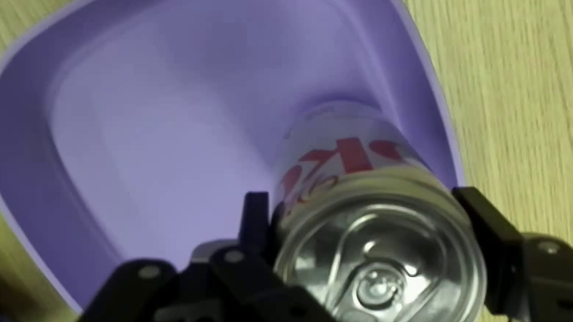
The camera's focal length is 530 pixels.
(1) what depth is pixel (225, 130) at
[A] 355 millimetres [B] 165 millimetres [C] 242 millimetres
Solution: C
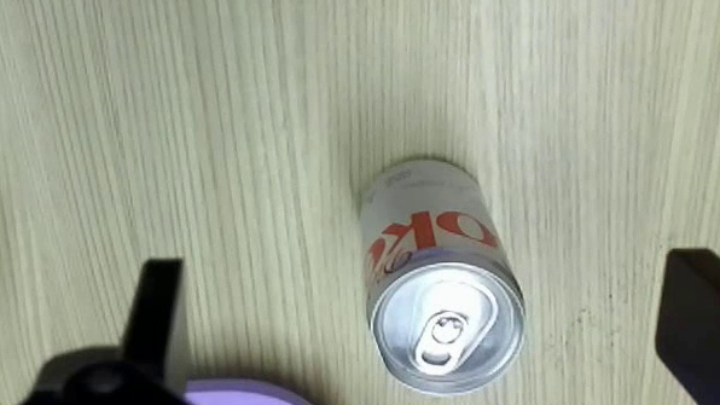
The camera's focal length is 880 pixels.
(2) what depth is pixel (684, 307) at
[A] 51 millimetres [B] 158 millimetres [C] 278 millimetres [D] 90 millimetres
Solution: B
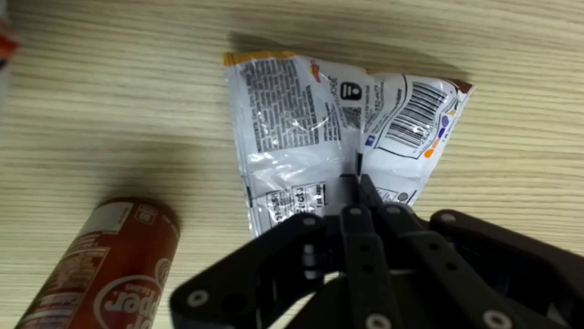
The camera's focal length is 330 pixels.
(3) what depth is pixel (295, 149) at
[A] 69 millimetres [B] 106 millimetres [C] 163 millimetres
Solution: C
